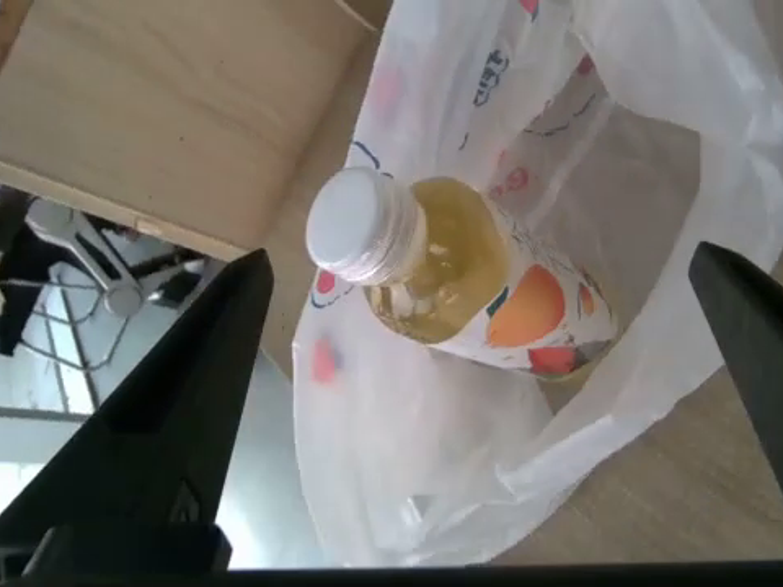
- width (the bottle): 6.1 cm
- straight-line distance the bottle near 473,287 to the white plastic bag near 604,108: 20.1 cm
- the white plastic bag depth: 33.2 cm
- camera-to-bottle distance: 19.3 cm
